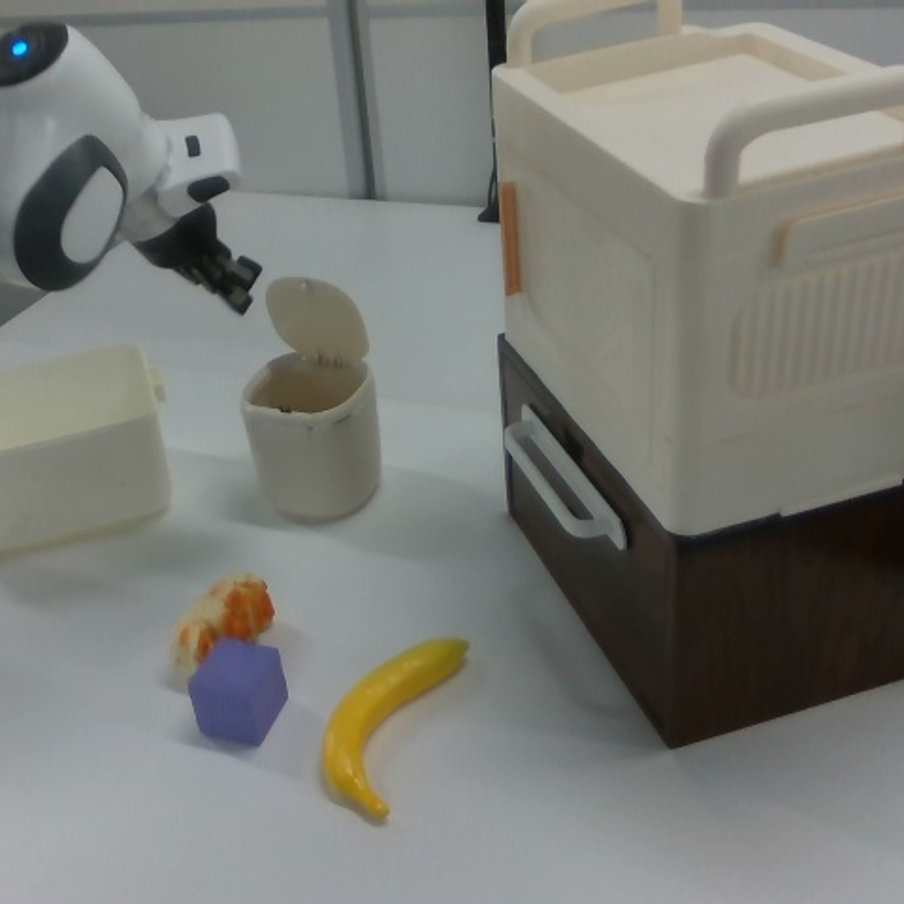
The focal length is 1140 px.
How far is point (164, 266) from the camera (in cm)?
97.3
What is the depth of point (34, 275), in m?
0.807
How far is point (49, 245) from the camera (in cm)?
79.4
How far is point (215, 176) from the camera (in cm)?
89.2
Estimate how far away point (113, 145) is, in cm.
83.3
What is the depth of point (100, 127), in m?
0.817
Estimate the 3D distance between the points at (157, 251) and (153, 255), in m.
0.008
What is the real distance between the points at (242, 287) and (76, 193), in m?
0.226
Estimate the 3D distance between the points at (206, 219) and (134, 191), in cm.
9.4
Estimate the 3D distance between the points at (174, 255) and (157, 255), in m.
0.014
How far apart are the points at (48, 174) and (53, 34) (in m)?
0.097
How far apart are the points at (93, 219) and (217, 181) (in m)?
0.124
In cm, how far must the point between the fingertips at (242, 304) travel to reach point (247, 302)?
1.7
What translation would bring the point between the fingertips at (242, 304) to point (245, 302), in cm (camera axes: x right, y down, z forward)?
0.5, 0.0, -1.6
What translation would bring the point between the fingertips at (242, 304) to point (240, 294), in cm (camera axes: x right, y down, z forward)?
0.5, 0.2, -7.7
